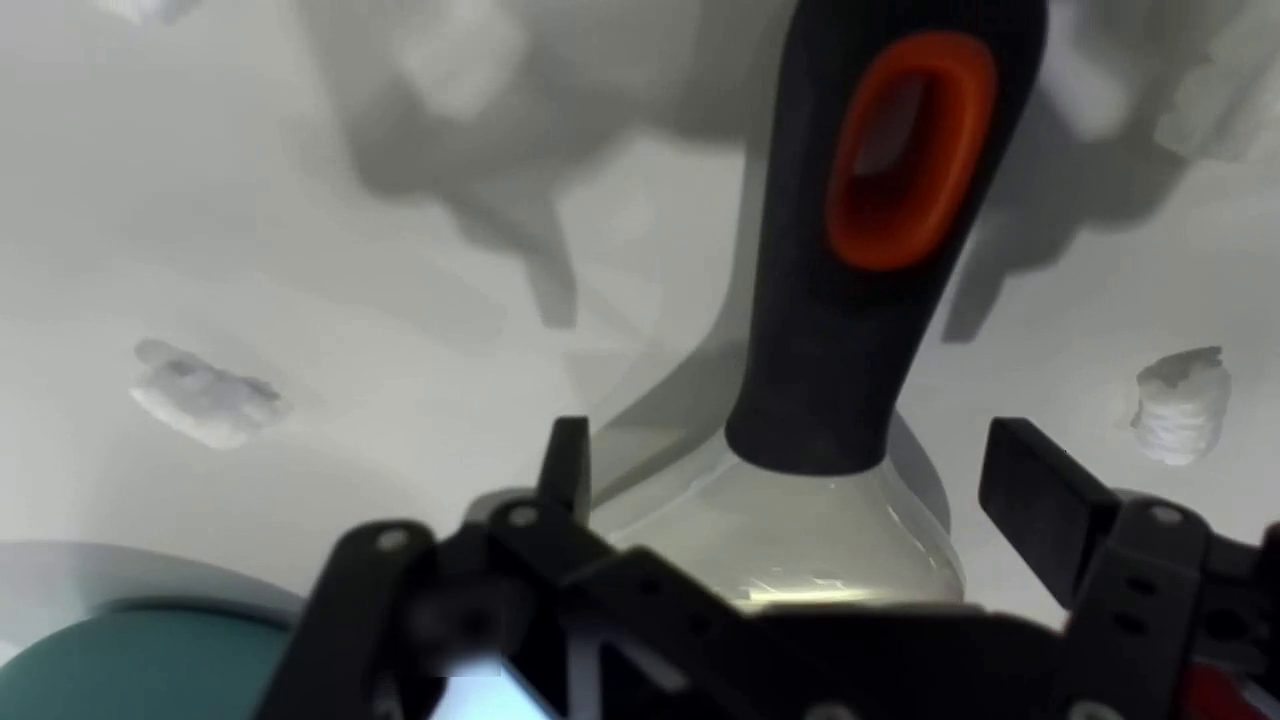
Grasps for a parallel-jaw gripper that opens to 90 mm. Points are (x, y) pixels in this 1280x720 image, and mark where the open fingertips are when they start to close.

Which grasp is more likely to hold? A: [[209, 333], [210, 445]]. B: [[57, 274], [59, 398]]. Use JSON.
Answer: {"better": "A", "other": "misses"}

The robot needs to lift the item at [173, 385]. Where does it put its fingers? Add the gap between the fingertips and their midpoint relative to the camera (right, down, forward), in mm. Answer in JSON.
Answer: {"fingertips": [[204, 449], [222, 330]], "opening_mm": 58, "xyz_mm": [-116, 9, 198]}

